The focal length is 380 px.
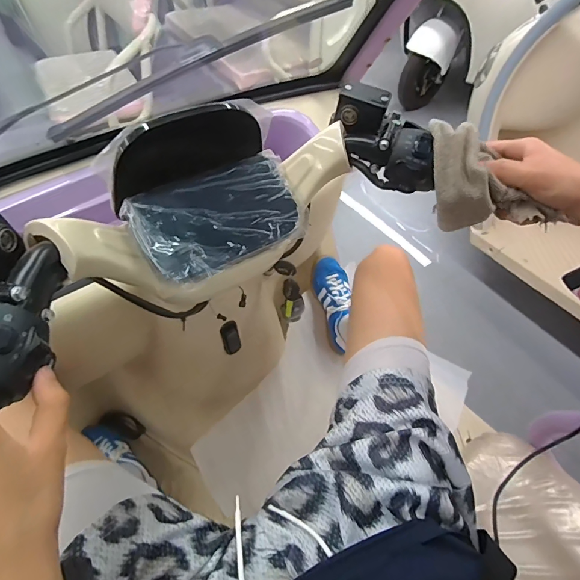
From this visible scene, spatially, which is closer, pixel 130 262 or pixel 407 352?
pixel 130 262

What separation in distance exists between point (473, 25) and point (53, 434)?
2346 millimetres

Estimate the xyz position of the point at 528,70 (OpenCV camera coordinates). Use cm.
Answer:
(67.0, -61.7, 107.8)

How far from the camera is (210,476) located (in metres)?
0.710

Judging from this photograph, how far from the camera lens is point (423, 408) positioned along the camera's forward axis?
1.514ft

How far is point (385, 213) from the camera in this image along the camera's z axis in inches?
65.42

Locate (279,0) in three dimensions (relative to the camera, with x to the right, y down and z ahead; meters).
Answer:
(-0.044, -1.210, 1.604)

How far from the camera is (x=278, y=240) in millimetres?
417

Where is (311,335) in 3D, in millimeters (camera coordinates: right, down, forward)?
(59, 121, 1025)

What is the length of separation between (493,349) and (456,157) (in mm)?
1328

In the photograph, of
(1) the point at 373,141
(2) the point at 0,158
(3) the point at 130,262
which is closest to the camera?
(3) the point at 130,262

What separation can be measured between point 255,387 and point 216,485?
0.634 ft

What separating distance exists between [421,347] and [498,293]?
119.5cm

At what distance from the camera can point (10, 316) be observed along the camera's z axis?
0.827ft

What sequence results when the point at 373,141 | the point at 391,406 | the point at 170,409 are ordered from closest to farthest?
the point at 373,141 < the point at 391,406 < the point at 170,409

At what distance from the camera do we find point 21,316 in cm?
25.9

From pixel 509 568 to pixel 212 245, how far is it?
454 millimetres

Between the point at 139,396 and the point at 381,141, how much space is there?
2.293 feet

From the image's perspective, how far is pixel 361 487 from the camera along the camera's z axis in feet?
1.333

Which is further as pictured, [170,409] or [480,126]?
[480,126]

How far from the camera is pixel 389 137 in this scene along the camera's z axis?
402 millimetres

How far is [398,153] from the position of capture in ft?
1.310

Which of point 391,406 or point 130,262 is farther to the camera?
point 391,406
